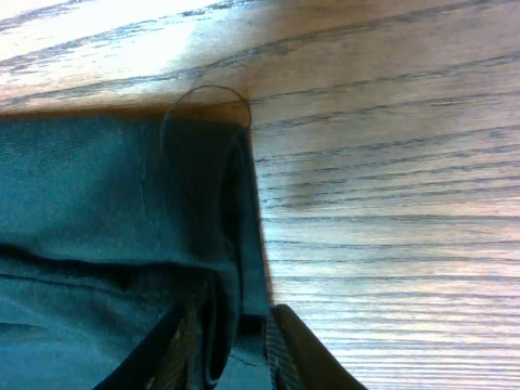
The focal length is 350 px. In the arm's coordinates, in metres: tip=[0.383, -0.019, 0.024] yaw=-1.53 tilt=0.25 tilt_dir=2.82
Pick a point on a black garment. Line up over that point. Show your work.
Black garment: pixel (67, 228)
Where the gripper would land: (236, 251)
Error right in the image ~ -0.057 m
Error up in the image ~ 0.005 m
Image right, in the arm's axes = (cos(yaw), sin(yaw)) = (cos(-1.53), sin(-1.53)) = (0.041, -0.999)
Image up, in the arm's axes = (-sin(yaw), cos(yaw)) = (0.999, 0.041)
Move = error right * image right + error up * image up = -0.057 * (0.041, -0.999) + 0.005 * (0.999, 0.041) = (0.003, 0.057) m
New position = tip + move = (0.383, -0.019) + (0.003, 0.057) = (0.386, 0.038) m
Length of the move = sqrt(0.003**2 + 0.057**2) = 0.057 m
Lined up to begin with (within 0.02 m)? 0.057 >= 0.02, so no
